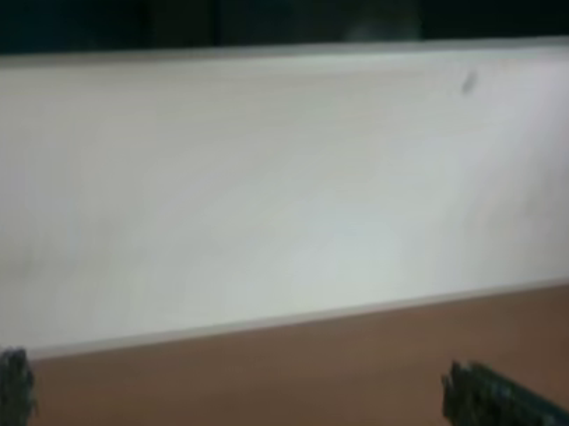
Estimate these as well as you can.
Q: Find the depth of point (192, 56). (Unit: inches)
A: approx. 22.8 inches
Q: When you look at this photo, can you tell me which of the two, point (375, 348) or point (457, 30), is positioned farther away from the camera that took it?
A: point (457, 30)
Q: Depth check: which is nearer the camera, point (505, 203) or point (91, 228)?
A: point (91, 228)
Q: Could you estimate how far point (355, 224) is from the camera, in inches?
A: approx. 26.8 inches
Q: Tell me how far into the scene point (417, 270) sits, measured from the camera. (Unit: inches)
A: approx. 28.7 inches
